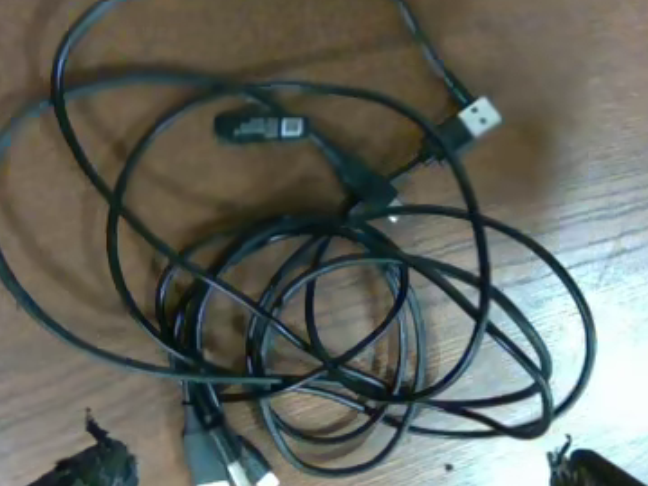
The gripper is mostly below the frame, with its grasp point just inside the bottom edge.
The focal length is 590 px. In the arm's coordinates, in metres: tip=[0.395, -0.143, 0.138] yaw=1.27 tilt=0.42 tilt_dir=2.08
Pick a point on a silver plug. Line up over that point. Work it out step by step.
Silver plug: at (475, 120)
Where the gripper would land: (250, 303)
Offset right in the image ≈ 0.096 m
Offset up in the image ≈ 0.073 m
Image right, in the arm's axes = (cos(yaw), sin(yaw)) = (cos(1.27), sin(1.27)) = (0.296, 0.955)
Image up, in the arm's axes = (-sin(yaw), cos(yaw)) = (-0.955, 0.296)
Move = offset right × image right + offset up × image up = 0.096 × (0.296, 0.955) + 0.073 × (-0.955, 0.296) = (-0.041, 0.113) m
Target = tip + move = (0.395, -0.143) + (-0.041, 0.113) = (0.354, -0.030) m
Length of the move = √((-0.041)² + 0.113²) = 0.120 m
Lined up before moving (within 0.02 m)? 0.120 ≥ 0.02, so no
